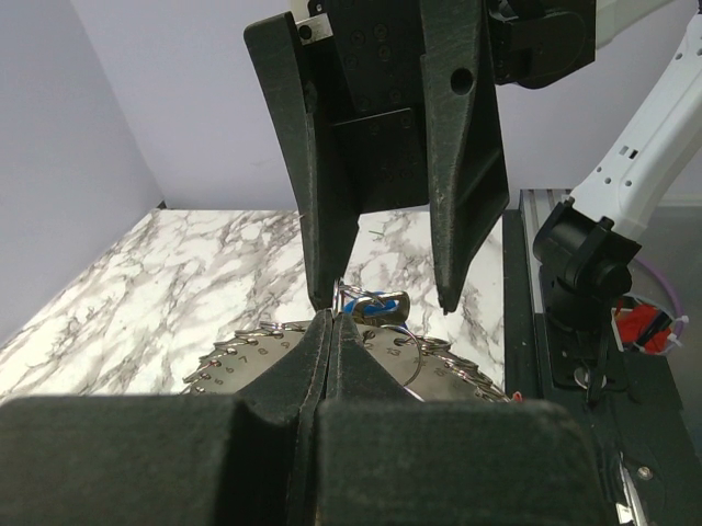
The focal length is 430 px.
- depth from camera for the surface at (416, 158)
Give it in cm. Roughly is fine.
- approx. 19 cm
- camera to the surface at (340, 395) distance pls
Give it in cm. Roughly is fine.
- approx. 8 cm
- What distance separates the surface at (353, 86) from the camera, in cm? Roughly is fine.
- approx. 18 cm
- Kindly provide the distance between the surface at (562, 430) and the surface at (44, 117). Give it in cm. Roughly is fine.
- approx. 87 cm
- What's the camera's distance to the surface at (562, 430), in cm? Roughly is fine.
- approx. 3 cm
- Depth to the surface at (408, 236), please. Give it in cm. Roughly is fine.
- approx. 70 cm
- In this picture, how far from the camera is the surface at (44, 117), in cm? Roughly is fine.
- approx. 68 cm
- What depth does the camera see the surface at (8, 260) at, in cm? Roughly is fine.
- approx. 64 cm
